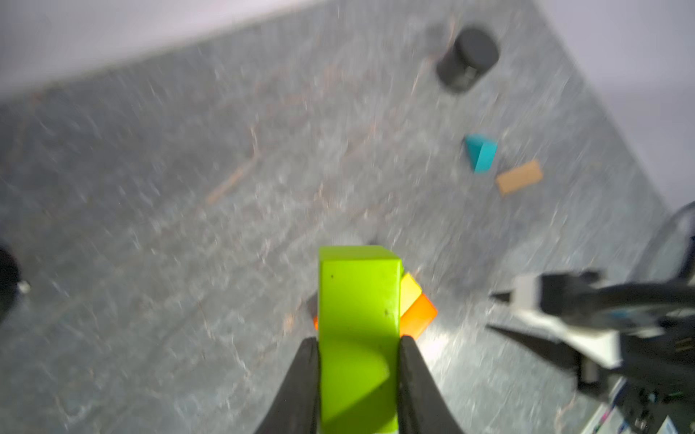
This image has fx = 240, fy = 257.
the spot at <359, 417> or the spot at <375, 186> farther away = spot at <375, 186>
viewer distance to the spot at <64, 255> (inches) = 10.1
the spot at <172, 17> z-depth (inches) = 12.5
